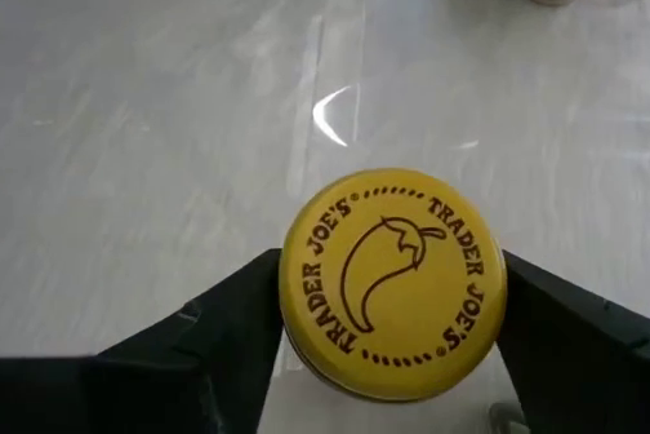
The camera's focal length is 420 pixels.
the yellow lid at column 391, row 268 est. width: 0.046 m
